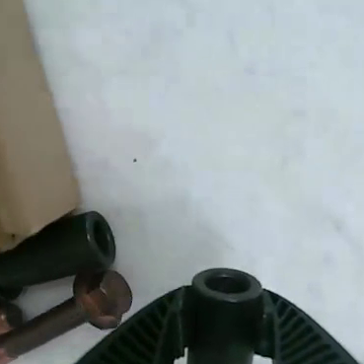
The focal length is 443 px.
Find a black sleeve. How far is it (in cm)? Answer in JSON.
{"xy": [220, 342], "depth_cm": 11.7}
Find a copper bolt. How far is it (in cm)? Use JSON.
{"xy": [100, 296], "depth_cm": 13.6}
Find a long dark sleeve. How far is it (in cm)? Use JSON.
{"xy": [51, 253], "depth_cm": 13.0}
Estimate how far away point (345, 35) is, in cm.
11.9
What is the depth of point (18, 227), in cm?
10.9
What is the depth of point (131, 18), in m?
0.121
